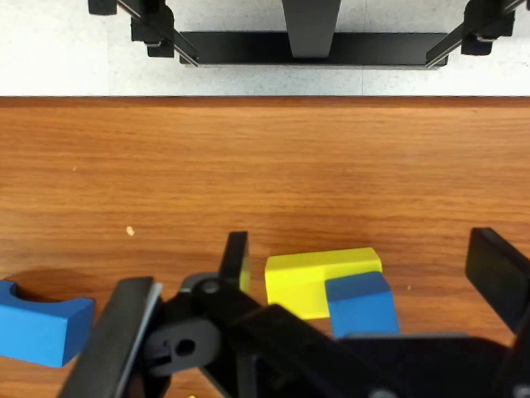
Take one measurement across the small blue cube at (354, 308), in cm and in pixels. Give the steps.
Physical size ≈ 2.9 cm
Endpoints: (329, 313), (394, 301)
Apparent size = √((394 − 329)² + (313 − 301)²) = 66 px
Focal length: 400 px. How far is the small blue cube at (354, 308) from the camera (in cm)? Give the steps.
Depth = focal length × physical size ÷ apparent size = 400 × 2.9 ÷ 66 = 17.6 cm
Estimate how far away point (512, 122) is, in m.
0.223
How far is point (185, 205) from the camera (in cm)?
24.1
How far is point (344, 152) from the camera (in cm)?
23.1
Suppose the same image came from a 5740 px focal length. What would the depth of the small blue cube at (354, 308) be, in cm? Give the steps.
Depth = focal length × physical size ÷ apparent size = 5740 × 2.9 ÷ 66 = 252.2 cm
